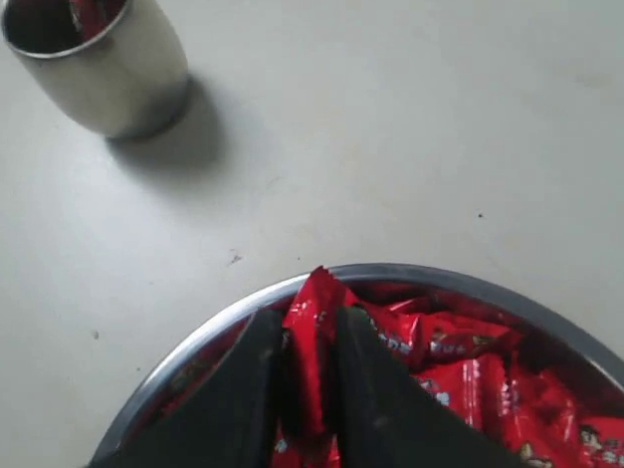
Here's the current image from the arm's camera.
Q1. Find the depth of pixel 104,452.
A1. Roughly 19.1 cm.

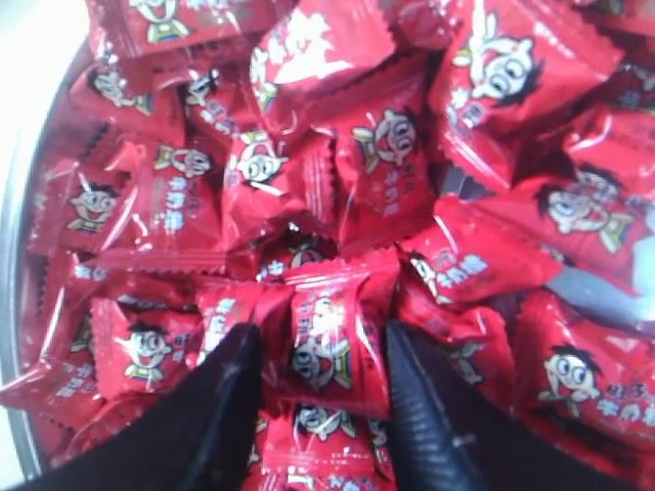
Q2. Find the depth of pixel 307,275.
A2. Roughly 13.2 cm.

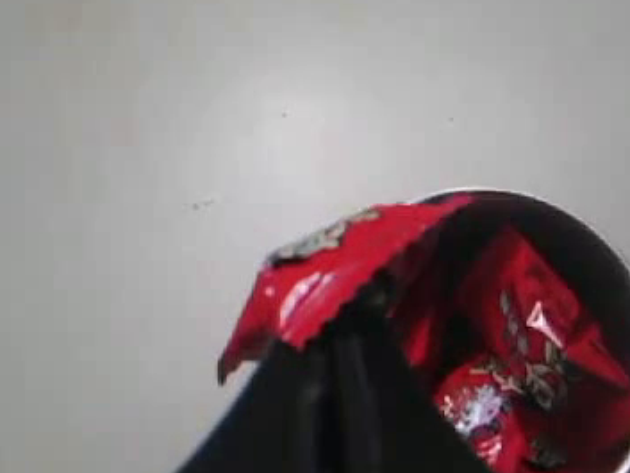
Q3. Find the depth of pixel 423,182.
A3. Roughly 27.4 cm.

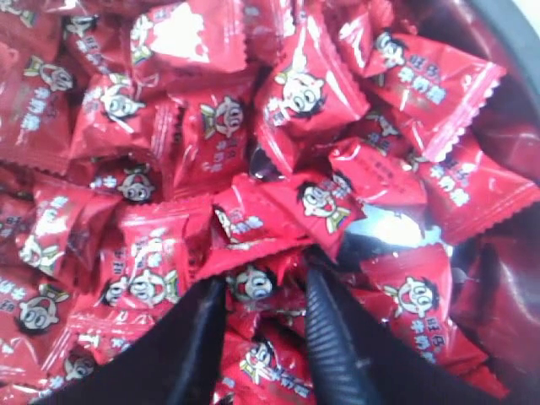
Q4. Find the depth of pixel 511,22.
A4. Roughly 10.6 cm.

